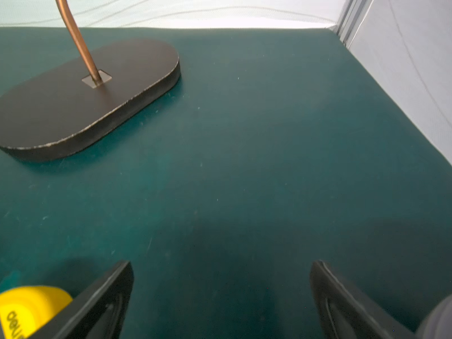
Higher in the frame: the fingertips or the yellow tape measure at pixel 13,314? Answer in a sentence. The fingertips are higher in the frame.
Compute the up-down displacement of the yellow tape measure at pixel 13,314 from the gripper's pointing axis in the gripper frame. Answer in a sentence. For the arm to point straight at the yellow tape measure at pixel 13,314, its up/down shift in the gripper's own frame is 2.2 centimeters down.
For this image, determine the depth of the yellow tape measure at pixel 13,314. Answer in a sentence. The z-distance from the camera to the yellow tape measure at pixel 13,314 is 10.0 centimeters.
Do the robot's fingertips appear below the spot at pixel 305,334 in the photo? No.
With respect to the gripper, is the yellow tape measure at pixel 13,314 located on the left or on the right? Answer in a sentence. The side of the gripper that the yellow tape measure at pixel 13,314 is on is the left.
